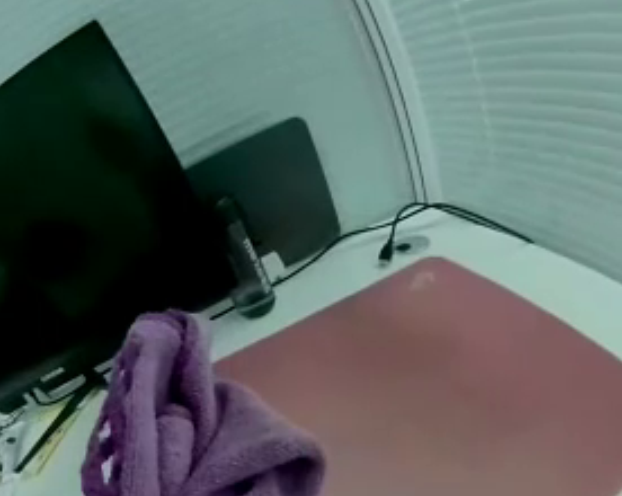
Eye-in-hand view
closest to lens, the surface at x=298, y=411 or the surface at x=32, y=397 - The surface at x=298, y=411
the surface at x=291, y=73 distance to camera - 64.4 centimeters
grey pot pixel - No grey pot in view
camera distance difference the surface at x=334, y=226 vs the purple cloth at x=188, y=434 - 60.4 centimeters
